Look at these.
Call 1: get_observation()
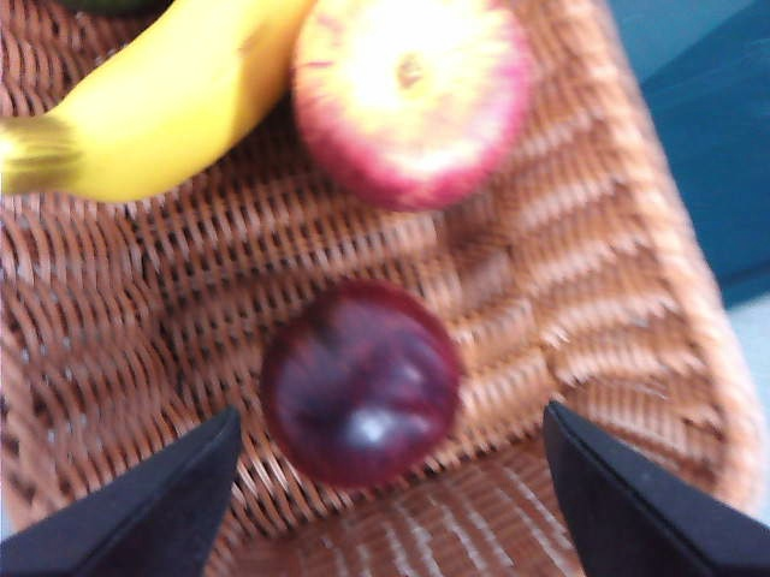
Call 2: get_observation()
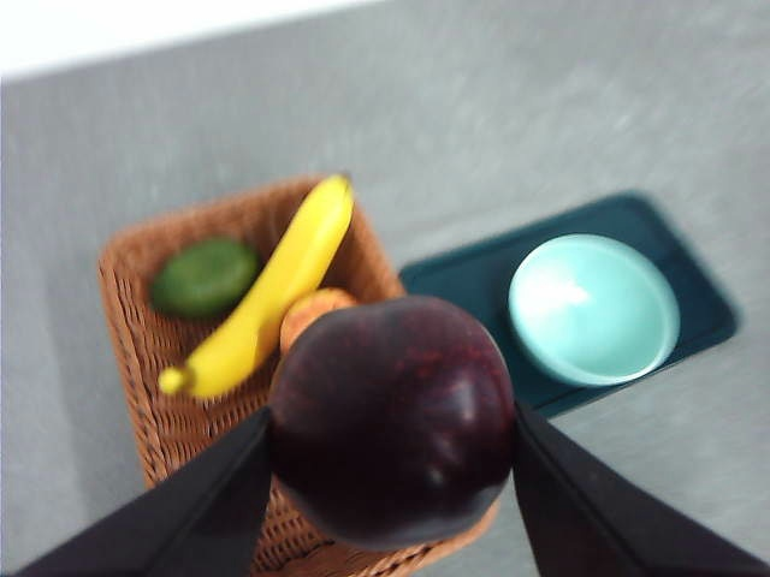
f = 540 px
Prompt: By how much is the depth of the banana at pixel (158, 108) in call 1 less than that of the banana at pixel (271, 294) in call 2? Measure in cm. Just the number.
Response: 24.6

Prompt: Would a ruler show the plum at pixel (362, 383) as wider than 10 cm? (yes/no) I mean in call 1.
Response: No.

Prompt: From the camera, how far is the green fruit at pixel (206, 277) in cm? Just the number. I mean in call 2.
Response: 39.3

